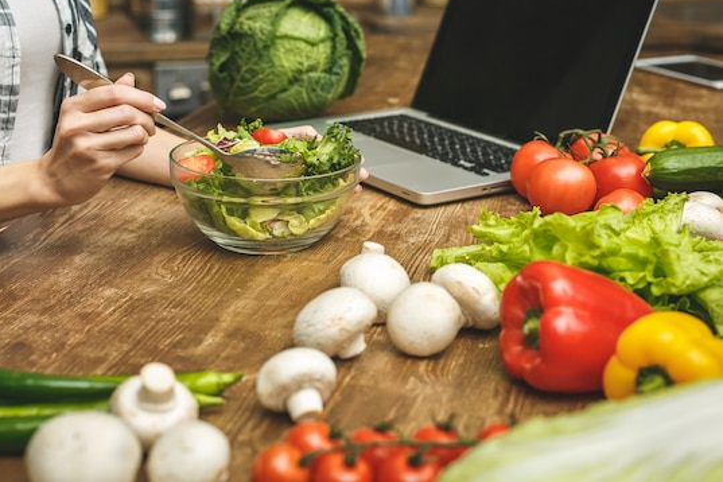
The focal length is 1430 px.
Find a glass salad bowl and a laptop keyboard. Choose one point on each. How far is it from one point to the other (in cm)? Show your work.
Glass salad bowl: pixel (259, 203), depth ≈ 135.2 cm
Laptop keyboard: pixel (438, 143), depth ≈ 171.4 cm
Offset in the image plane ≈ 21.5 cm
Depth offset = 171.4 - 135.2 = 36.2 cm
Distance = sqrt(offset in the image plane^2 + depth offset^2) = sqrt(21.5^2 + 36.2^2) = 42.1 cm
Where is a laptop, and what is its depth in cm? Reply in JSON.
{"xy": [508, 72], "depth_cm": 179.7}
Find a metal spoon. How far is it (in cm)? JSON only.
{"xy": [238, 159], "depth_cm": 135.5}
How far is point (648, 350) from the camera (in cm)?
107.9
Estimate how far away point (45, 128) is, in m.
1.749
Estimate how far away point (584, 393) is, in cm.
114.7
